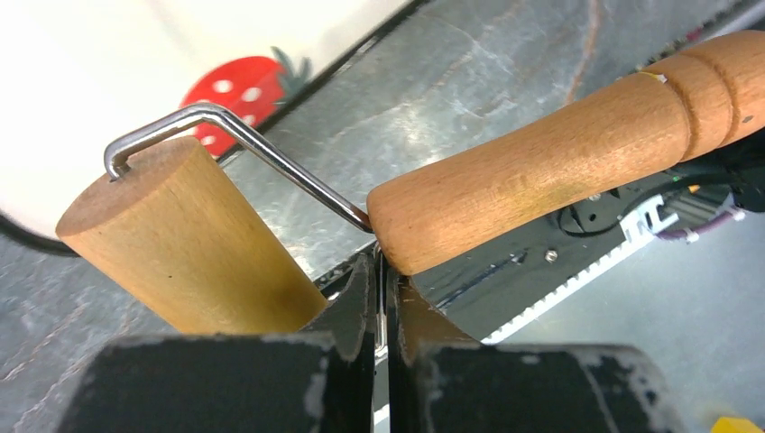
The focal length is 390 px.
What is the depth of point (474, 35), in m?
0.236
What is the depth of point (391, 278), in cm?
11.9
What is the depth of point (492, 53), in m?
0.242
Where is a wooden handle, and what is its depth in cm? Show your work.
Pixel: (684, 107)
Edge pixels: (560, 110), (594, 192)
Apparent span = √((594 - 560)² + (192 - 110)²) = 89 px
True span ≈ 2.4 cm
Distance from the camera = focal length × true span / apparent span = 390 × 2.4 / 89 = 10.5 cm
